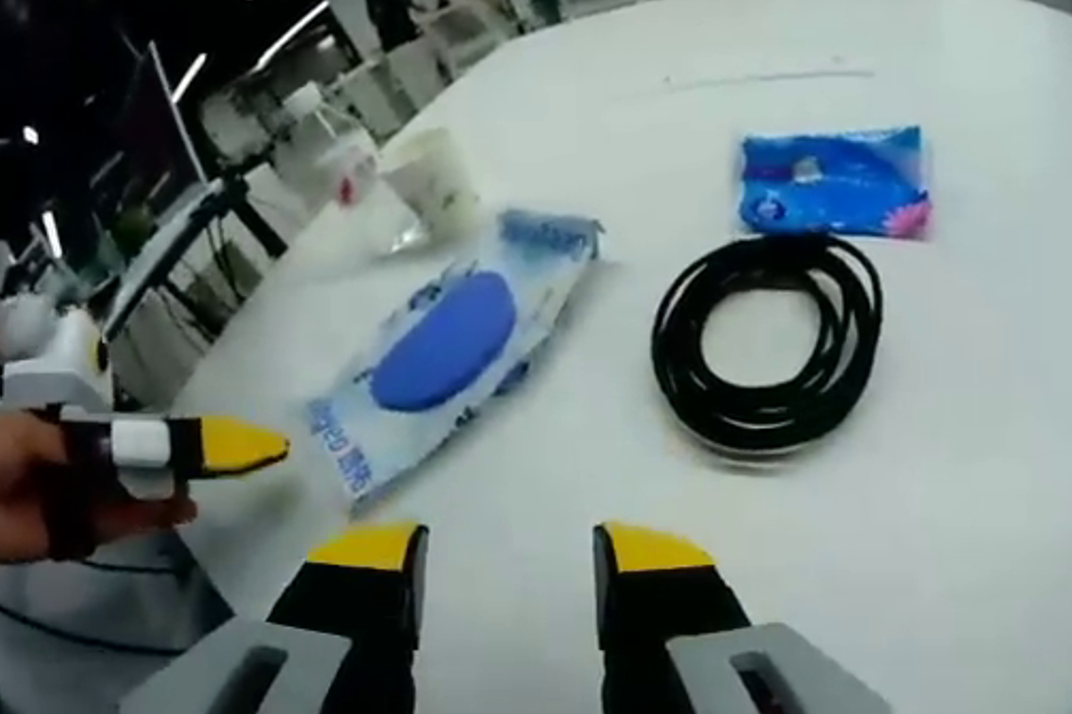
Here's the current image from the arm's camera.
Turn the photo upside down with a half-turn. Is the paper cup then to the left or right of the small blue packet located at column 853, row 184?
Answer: Right
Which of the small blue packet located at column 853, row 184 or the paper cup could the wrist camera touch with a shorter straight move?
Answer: The small blue packet
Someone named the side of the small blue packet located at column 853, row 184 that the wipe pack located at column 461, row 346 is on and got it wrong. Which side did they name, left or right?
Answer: Right
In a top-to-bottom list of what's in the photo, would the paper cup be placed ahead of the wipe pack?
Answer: Yes
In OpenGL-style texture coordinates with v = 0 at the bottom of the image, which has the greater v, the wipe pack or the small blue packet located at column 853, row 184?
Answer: The small blue packet
